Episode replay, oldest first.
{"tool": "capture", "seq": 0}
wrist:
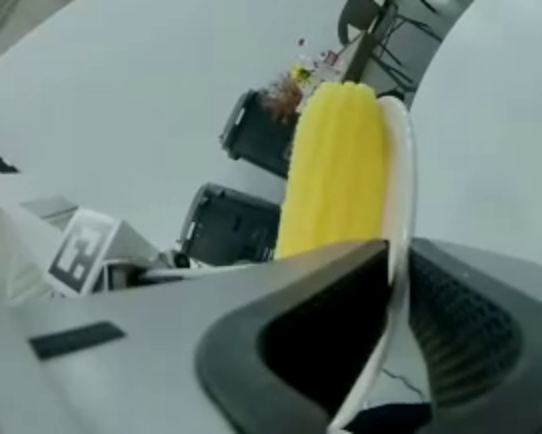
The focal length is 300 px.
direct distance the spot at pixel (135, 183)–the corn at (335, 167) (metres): 2.91
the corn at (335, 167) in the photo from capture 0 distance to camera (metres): 0.13
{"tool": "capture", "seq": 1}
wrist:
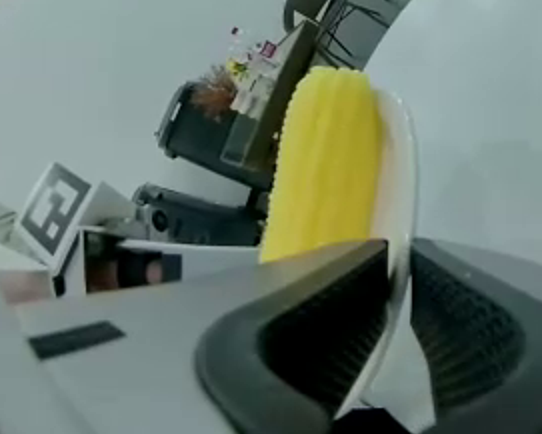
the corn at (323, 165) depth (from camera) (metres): 0.14
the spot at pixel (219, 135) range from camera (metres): 2.28
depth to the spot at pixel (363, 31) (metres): 1.95
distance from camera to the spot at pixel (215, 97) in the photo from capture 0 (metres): 2.73
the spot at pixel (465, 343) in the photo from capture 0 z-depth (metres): 0.08
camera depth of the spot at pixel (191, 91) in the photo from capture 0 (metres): 2.73
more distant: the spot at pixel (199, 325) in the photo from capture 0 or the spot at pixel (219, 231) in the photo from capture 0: spot at pixel (219, 231) in the photo from capture 0
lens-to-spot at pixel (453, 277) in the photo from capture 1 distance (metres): 0.08
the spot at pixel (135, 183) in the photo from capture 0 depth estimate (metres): 2.78
